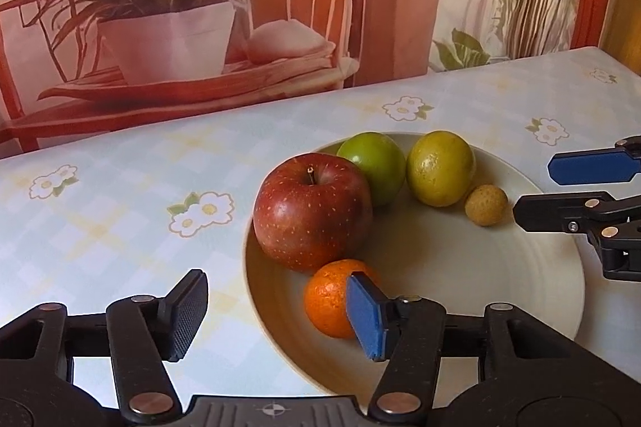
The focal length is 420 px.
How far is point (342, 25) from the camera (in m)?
0.421
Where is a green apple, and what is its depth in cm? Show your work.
Location: (374, 153)
Opposite edges: (357, 135), (397, 192)
Apparent size = √((397 - 357)² + (192 - 135)²) = 70 px
Actual size ≈ 4.1 cm
Depth = focal length · actual size / apparent size = 420 · 4.1 / 70 = 24.6 cm
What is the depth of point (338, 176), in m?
0.200
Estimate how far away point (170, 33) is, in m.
0.379
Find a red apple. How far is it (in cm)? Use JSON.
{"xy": [312, 217], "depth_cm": 18.9}
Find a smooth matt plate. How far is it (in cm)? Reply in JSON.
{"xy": [428, 252], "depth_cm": 22.6}
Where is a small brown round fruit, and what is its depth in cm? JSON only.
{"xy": [487, 204], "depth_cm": 22.1}
